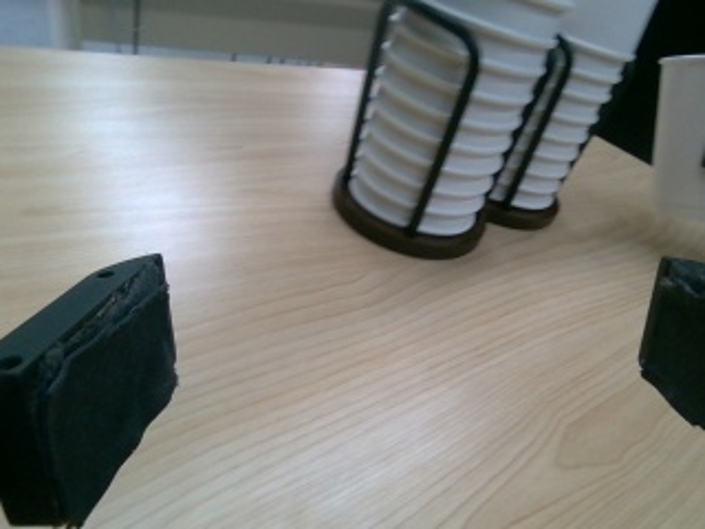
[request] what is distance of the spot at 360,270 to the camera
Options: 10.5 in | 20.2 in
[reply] 10.5 in
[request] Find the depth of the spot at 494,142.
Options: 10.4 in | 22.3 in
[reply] 10.4 in
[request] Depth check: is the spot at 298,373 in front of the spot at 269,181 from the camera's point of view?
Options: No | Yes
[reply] Yes
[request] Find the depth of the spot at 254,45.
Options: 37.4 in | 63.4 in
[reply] 63.4 in
